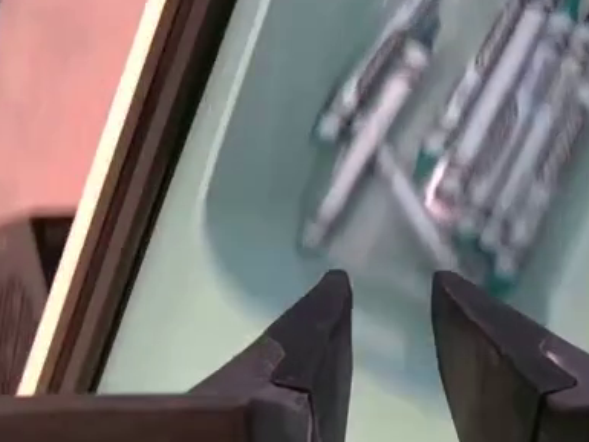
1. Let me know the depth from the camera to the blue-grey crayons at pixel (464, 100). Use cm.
16.8
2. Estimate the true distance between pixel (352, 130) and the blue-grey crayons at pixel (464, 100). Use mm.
41
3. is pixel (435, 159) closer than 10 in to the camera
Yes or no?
Yes
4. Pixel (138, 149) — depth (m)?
0.217
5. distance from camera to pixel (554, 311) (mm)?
170
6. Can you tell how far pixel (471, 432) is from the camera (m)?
0.080
